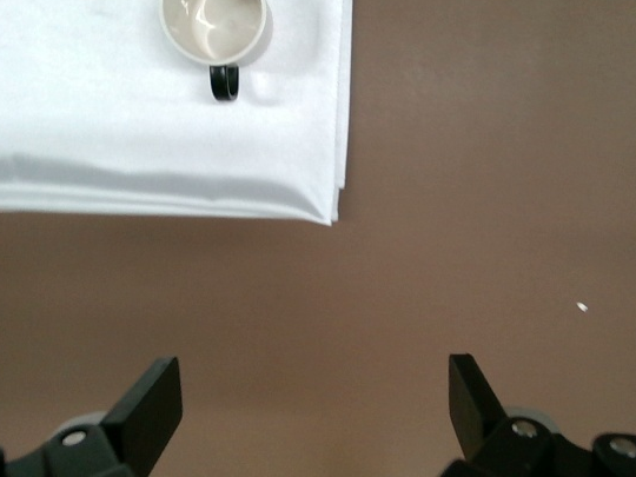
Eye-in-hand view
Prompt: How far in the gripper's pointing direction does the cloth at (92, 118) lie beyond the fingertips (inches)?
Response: 13.5 inches in the pointing direction.

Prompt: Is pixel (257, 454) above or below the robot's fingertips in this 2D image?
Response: In the 2D image, pixel (257, 454) is below the robot's fingertips.

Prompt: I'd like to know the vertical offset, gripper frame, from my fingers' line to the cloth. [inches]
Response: 4.1 inches up in the tool frame.

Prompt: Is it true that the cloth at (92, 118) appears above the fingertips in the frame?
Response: Yes.

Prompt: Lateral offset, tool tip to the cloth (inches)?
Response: About 10.2 inches to the left, I think.

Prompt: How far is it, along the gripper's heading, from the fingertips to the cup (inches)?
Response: 13.5 inches in the pointing direction.

